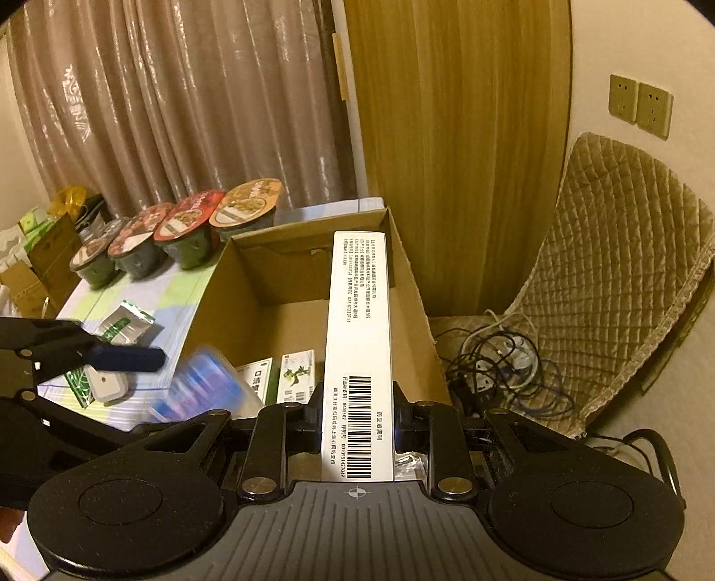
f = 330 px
**Distance from camera: which is greater, the long white medicine box @ column 360, row 340 or the quilted chair @ column 617, row 277?**
quilted chair

**Distance from camera: which is greater, the spot at column 161, row 317 or the spot at column 495, row 197?**
spot at column 495, row 197

**Distance from camera: which is greater, the spot at column 100, row 213 or the spot at column 418, row 132?**
spot at column 100, row 213

**Distance from camera: which is greater, the spot at column 308, row 59 or the spot at column 219, row 165?**
spot at column 219, row 165

